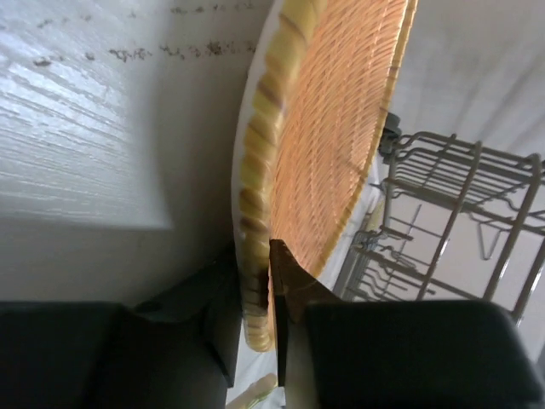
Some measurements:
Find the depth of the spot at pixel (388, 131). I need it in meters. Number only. 0.289
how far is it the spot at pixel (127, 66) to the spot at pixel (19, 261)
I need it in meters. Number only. 0.045
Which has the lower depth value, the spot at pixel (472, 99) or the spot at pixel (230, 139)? spot at pixel (230, 139)
